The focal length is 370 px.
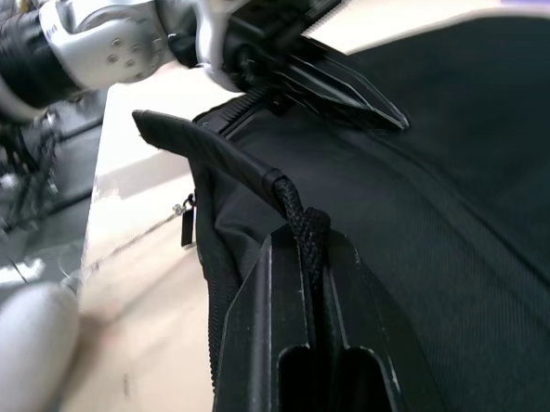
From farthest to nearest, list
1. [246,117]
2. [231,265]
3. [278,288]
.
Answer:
[246,117] > [231,265] > [278,288]

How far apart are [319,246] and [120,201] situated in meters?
0.22

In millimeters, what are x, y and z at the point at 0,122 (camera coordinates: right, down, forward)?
(-182, -55, 236)

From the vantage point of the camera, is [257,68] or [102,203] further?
[102,203]

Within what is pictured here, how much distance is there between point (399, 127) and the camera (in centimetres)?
13.9

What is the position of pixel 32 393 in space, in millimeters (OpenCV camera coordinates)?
(-106, 82, 157)

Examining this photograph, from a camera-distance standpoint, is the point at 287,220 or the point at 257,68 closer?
the point at 287,220

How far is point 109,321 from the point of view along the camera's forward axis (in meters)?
0.18

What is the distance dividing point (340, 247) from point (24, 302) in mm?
199

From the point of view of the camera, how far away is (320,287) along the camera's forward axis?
0.07m

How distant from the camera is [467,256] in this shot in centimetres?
10.8

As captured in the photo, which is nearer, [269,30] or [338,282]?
[338,282]

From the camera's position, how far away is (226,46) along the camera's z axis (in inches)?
7.17

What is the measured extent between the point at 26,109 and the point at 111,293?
139 mm

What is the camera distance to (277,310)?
63 mm

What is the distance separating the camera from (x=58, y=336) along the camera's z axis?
17.7cm

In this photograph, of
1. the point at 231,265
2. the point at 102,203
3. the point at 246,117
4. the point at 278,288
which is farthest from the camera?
the point at 102,203

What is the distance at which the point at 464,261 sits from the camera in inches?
4.24

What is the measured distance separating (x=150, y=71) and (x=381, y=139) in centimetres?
16.3

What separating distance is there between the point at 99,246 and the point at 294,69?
0.524ft

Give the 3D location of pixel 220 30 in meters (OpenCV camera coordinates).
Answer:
(-0.027, -0.087, 0.178)

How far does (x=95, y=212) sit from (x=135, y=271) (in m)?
0.08

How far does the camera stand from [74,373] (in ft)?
0.53
